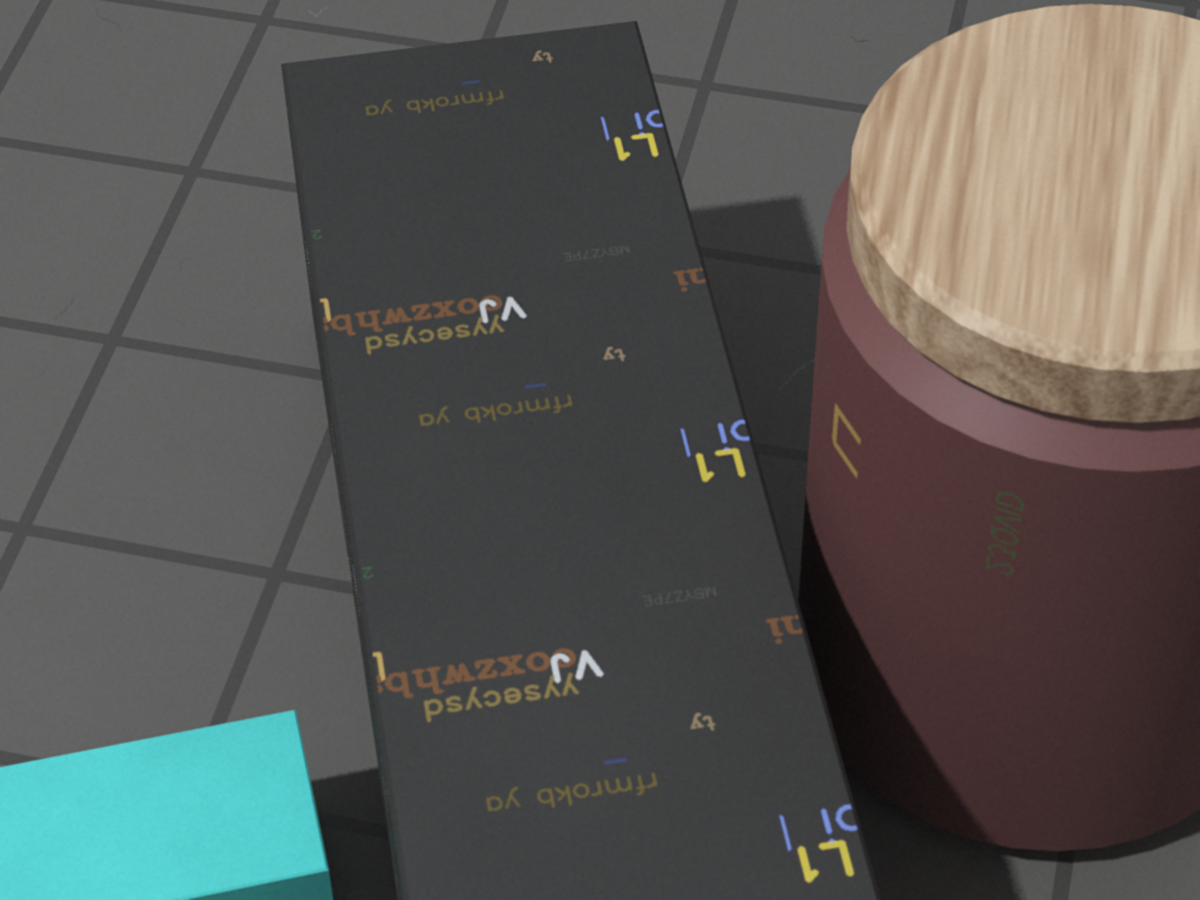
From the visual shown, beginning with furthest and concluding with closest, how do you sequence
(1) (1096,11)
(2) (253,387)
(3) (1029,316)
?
(2) (253,387)
(1) (1096,11)
(3) (1029,316)

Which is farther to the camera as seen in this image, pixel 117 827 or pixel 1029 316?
pixel 117 827

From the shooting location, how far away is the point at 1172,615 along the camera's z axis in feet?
1.466

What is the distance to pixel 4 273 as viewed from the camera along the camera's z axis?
0.601 metres

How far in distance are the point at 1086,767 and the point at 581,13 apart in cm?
25.2

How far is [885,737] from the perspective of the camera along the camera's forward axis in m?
0.491

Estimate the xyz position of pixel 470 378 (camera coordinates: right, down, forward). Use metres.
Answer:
(-0.022, -0.012, 0.483)

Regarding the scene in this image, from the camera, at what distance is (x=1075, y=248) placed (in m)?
0.421

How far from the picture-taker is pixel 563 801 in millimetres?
426

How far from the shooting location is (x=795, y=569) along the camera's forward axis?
21.48 inches

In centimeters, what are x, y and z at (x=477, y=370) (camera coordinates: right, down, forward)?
(-2.1, -1.4, 48.5)

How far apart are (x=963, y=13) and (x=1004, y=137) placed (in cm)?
22.4

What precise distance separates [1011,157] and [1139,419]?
1.88 inches

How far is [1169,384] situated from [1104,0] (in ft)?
0.876

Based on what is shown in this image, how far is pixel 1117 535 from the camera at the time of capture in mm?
429

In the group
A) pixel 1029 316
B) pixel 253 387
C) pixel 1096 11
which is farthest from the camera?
pixel 253 387

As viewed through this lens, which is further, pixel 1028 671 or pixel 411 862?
pixel 1028 671

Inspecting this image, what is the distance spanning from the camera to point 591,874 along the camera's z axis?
0.417 metres

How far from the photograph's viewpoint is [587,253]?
50.3 centimetres

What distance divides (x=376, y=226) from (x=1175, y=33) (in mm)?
147

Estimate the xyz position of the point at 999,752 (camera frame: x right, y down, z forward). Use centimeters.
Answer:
(6.8, 5.1, 47.6)
